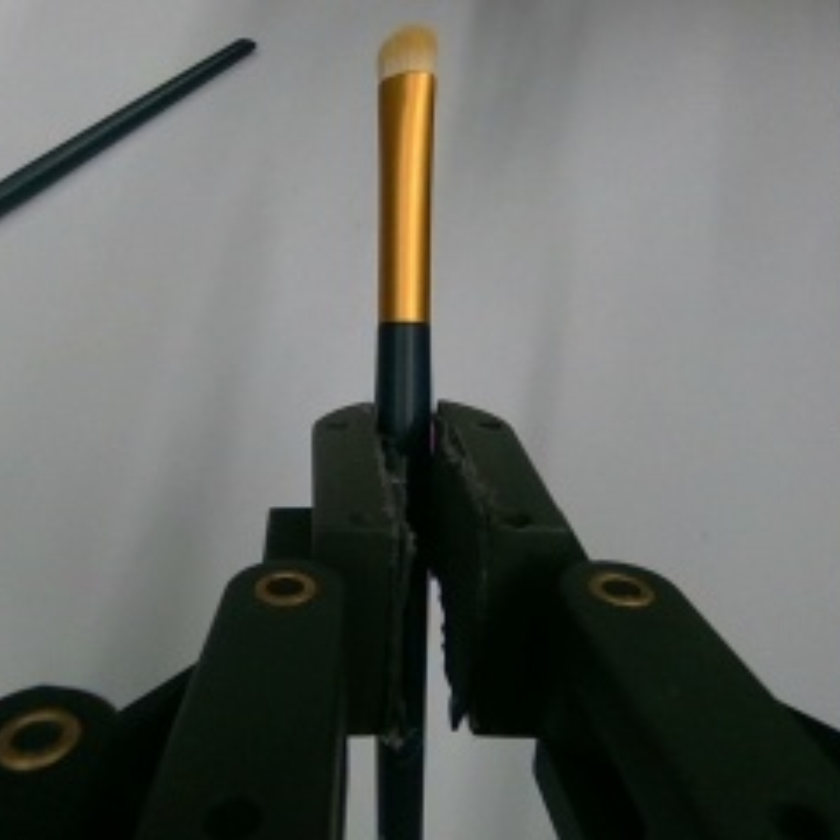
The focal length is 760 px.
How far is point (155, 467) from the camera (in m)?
0.203
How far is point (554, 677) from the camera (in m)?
0.074
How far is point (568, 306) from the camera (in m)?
0.223
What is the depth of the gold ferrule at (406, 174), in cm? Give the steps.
Real size ~ 3.0 cm
Endpoints: (406, 75), (406, 320)
Size in the image = 320 - 75 = 245 px
Depth = focal length * real size / size in the image = 760 * 3.0 / 245 = 9.3 cm
